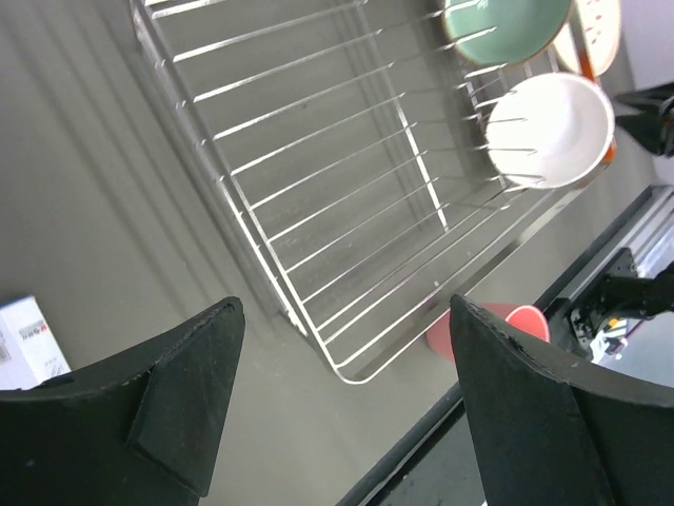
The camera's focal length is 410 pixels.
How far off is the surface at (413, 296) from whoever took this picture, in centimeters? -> 44.3 centimeters
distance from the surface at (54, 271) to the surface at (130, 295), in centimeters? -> 5.0 centimeters
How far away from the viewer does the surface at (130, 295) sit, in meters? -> 0.301 meters
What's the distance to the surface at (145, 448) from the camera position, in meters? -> 0.079 meters
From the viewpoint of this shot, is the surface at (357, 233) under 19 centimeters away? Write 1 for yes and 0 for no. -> 0
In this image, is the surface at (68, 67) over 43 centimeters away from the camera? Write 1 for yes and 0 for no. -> 0
